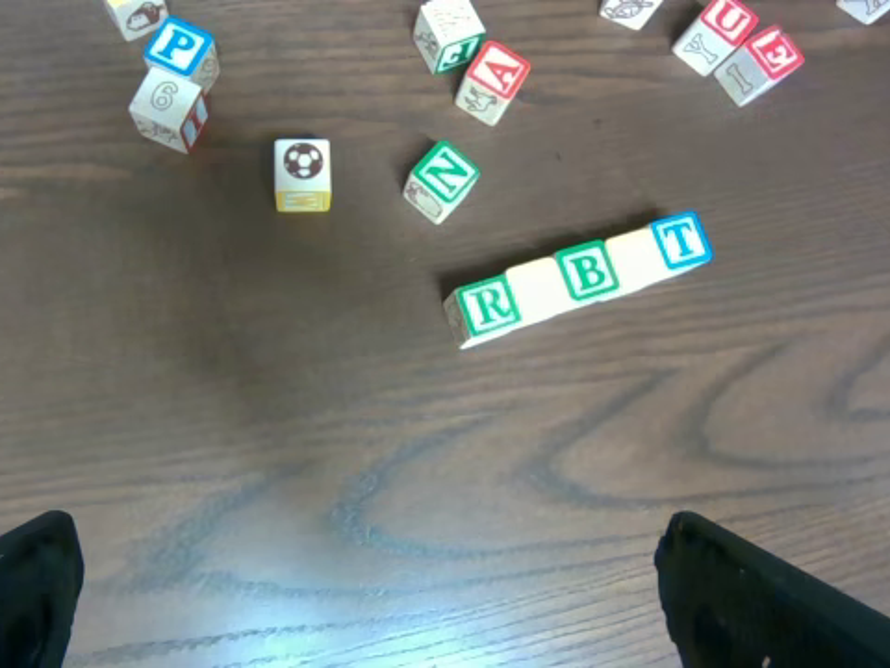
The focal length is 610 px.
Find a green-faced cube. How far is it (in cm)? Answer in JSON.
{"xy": [481, 308], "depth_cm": 31.9}
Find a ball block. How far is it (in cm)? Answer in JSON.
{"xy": [167, 108], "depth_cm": 32.3}
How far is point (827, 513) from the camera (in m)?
0.349
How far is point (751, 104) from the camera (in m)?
0.396
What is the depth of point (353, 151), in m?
0.362
